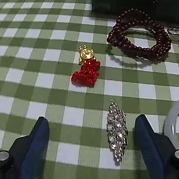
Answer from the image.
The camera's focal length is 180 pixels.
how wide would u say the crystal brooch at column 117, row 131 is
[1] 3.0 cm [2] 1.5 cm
[2]
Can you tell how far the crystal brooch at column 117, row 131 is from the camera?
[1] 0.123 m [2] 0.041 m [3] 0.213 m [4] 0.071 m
[1]
